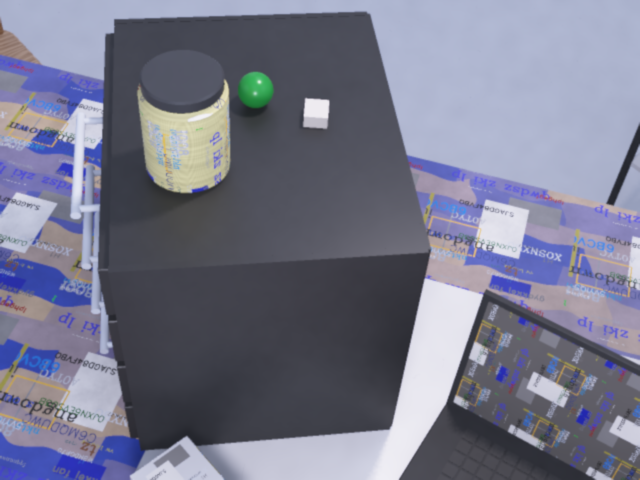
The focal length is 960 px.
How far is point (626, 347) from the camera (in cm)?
133.1
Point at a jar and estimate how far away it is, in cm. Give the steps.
Position in the image: (185, 120)
Edges: (181, 50), (185, 192)
Size in the image = sqrt((185 - 181)**2 + (192 - 50)**2) = 142 px
Physical size ~ 14.3 cm
Depth = focal length * physical size / size in the image = 960 * 14.3 / 142 = 96.7 cm
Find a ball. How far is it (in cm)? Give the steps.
Position in the image: (255, 90)
Edges: (255, 72), (255, 107)
Size in the image = 107 - 72 = 35 px
Physical size ~ 3.8 cm
Depth = focal length * physical size / size in the image = 960 * 3.8 / 35 = 104.2 cm
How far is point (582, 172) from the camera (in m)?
2.68
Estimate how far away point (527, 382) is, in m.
1.14
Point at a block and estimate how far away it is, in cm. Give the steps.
Position in the image: (316, 113)
Edges: (315, 127), (317, 100)
Size in the image = sqrt((317 - 315)**2 + (127 - 100)**2) = 27 px
Physical size ~ 3.2 cm
Depth = focal length * physical size / size in the image = 960 * 3.2 / 27 = 113.8 cm
